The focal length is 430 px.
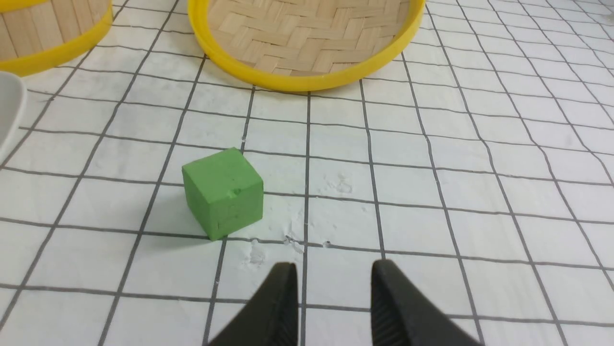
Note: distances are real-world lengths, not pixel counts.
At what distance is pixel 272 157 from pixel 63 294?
15.4 cm

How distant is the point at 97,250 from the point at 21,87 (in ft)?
0.454

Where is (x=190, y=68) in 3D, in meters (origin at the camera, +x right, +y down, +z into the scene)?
(-0.110, -0.099, 0.384)

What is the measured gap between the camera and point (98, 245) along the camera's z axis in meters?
0.245

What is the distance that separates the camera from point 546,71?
46.6 cm

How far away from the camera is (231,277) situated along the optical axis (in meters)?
0.241

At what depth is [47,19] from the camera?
1.104 ft

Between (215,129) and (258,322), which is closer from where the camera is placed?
(258,322)

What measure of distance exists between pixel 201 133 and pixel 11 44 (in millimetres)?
158

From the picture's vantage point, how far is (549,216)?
308mm

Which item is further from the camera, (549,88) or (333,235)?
(549,88)

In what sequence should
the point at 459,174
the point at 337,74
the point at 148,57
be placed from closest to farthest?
1. the point at 459,174
2. the point at 337,74
3. the point at 148,57

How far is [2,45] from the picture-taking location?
0.323 metres

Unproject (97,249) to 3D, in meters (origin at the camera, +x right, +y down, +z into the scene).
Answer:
(-0.122, 0.038, 0.243)

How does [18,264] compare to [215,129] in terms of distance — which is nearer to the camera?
[18,264]

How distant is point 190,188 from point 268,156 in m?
0.079

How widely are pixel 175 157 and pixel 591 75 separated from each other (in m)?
0.443

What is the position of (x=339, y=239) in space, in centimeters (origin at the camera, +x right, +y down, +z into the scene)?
(1.4, 3.6, 27.0)

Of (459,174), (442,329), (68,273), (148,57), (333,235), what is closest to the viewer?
(442,329)

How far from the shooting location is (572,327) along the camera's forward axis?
9.69 inches

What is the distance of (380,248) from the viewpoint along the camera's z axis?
269 mm

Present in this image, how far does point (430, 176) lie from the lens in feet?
1.057

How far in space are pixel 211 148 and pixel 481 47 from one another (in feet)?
1.100
